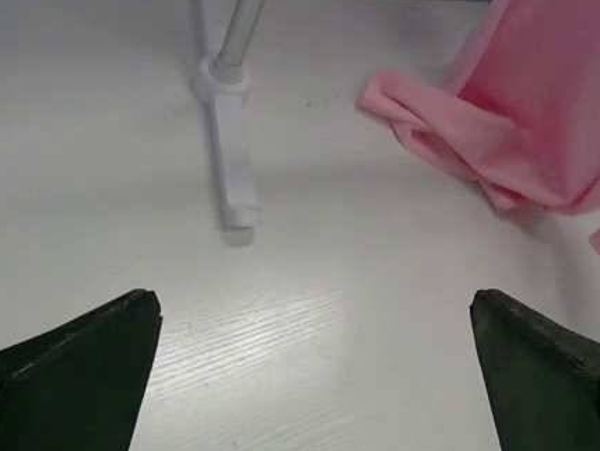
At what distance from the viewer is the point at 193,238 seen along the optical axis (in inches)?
18.96

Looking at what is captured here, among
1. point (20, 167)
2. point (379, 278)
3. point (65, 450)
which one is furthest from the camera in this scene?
point (379, 278)

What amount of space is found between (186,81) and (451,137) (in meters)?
0.306

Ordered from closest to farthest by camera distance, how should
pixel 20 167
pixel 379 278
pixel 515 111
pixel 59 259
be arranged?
1. pixel 59 259
2. pixel 20 167
3. pixel 379 278
4. pixel 515 111

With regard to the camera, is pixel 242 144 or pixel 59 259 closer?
pixel 59 259

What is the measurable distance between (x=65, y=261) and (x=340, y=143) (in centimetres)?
31.0

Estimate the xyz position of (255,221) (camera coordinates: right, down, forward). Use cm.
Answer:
(-3.9, -0.3, 48.9)

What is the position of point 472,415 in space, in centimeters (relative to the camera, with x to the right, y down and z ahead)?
(15.3, 16.9, 47.2)

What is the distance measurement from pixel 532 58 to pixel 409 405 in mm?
420

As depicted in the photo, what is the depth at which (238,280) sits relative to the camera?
473mm

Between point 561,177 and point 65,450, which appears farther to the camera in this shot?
point 561,177

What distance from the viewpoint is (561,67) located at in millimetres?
591

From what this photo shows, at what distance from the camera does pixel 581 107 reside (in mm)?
570

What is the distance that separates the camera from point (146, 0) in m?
0.631

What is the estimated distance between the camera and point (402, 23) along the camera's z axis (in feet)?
2.588

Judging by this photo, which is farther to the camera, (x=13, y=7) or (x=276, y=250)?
(x=13, y=7)

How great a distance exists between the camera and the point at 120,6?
2.010 ft

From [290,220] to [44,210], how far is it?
0.210 m

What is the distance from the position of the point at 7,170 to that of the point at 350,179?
0.316 m

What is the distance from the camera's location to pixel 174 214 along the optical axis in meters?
0.488

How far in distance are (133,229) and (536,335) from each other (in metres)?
0.411

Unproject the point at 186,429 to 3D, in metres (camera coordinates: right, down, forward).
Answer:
(-0.081, 0.146, 0.393)

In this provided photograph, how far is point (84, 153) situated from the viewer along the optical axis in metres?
0.494
